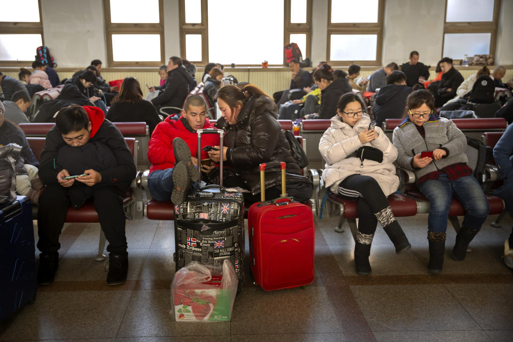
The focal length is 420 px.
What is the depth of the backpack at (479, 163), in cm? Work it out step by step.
Endpoints: (481, 141), (479, 184)
Actual size ≈ 29.1 cm
Apparent size = √((481 - 479)² + (184 - 141)²) = 43 px
Distance = focal length × actual size / apparent size = 420 × 29.1 / 43 = 284.2 cm
